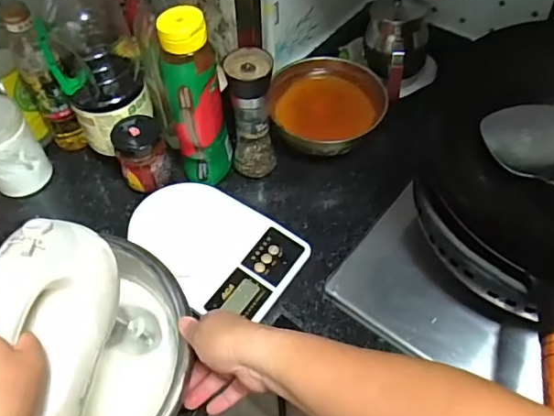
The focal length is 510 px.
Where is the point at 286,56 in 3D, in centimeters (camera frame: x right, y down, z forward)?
(1.4, -23.2, 79.3)

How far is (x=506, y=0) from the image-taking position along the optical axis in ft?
2.515

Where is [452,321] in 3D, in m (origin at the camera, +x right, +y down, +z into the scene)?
(0.200, 0.129, 0.588)

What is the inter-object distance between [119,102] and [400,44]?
413mm

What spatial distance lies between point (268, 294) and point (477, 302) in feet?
0.787

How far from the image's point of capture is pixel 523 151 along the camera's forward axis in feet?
2.091

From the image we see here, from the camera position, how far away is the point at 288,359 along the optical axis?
0.382 meters

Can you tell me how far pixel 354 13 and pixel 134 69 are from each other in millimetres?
403

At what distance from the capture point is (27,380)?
30.9cm

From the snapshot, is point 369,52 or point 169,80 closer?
point 169,80

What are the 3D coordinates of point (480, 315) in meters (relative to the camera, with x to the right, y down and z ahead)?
(0.230, 0.122, 0.585)

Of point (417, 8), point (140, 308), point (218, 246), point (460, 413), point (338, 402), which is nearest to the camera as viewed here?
point (460, 413)

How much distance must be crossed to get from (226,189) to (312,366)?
1.301ft

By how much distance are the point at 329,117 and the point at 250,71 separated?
7.50 inches

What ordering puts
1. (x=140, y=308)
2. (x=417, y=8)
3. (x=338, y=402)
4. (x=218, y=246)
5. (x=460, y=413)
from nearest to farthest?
(x=460, y=413) → (x=338, y=402) → (x=140, y=308) → (x=218, y=246) → (x=417, y=8)

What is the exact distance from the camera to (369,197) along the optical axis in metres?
0.724

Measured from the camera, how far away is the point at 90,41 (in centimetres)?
65.9

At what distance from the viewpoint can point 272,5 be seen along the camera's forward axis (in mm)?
702

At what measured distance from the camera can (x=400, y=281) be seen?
624 mm

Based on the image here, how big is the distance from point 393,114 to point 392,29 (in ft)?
0.399

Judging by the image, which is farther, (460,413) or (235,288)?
(235,288)

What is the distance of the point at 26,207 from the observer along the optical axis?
2.399 ft

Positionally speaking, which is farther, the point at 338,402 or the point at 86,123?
the point at 86,123
